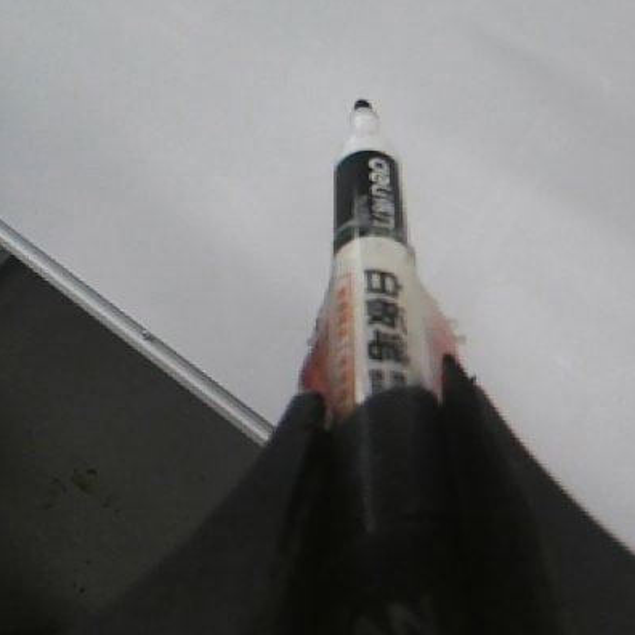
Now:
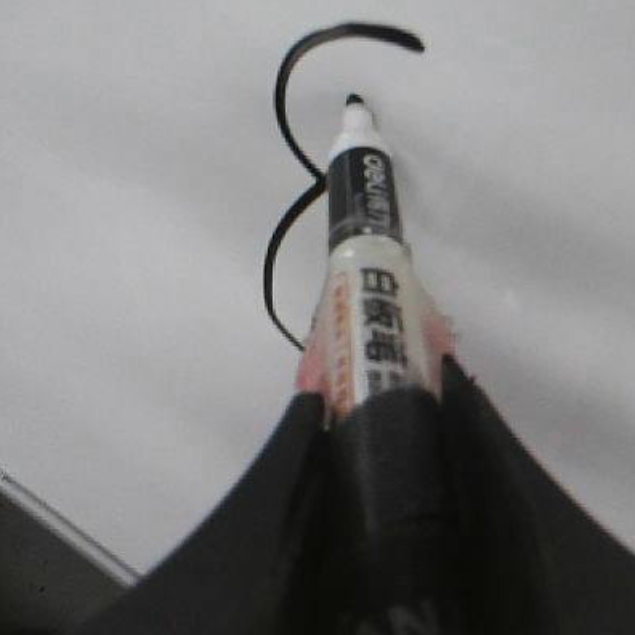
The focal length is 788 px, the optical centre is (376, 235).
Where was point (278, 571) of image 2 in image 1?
on the gripper
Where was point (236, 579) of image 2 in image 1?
on the gripper
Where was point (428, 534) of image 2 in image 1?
on the gripper
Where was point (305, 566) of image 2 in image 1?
on the gripper
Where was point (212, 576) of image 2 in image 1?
on the gripper
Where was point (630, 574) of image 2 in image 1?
on the gripper
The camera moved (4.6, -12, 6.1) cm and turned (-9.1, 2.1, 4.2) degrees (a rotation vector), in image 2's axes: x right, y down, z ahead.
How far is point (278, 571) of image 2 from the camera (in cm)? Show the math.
Match in image 1: it moves with the camera, so can't triangulate
Estimated depth ~ 7.0 cm
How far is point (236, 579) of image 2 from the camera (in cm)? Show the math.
Match in image 1: it moves with the camera, so can't triangulate
Estimated depth ~ 7.0 cm
